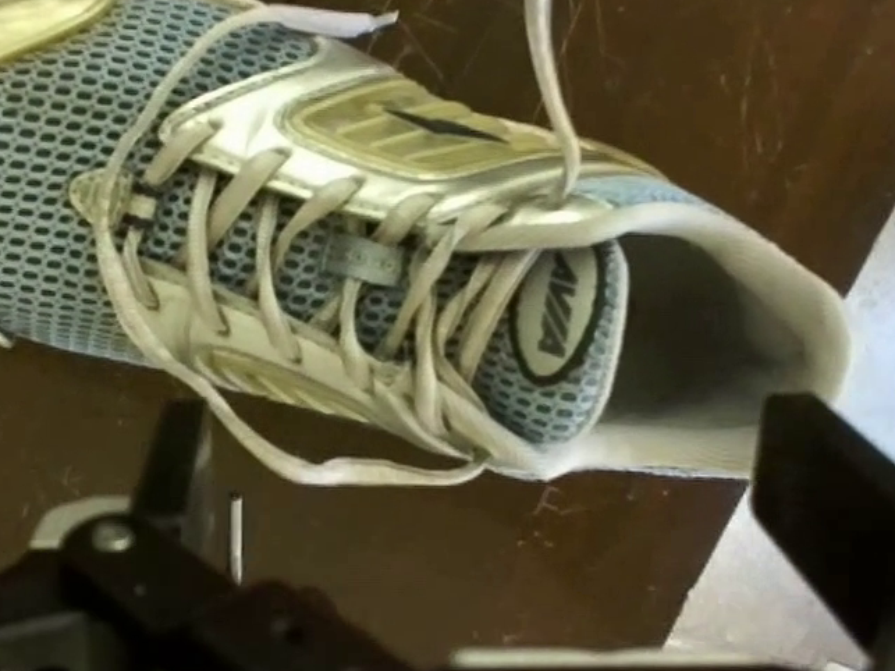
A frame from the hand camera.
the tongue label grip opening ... 18 mm
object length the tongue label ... 30 mm
